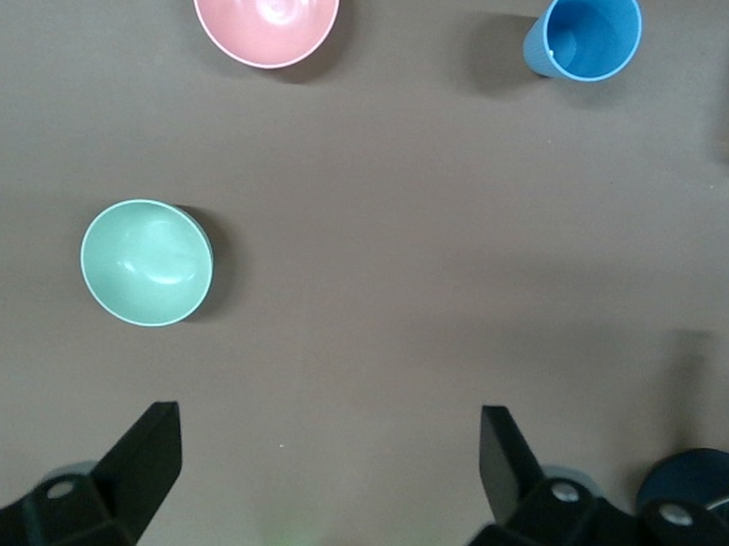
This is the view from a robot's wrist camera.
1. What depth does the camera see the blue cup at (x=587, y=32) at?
19.8 in
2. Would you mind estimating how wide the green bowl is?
5.2 in
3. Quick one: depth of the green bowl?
22.6 in
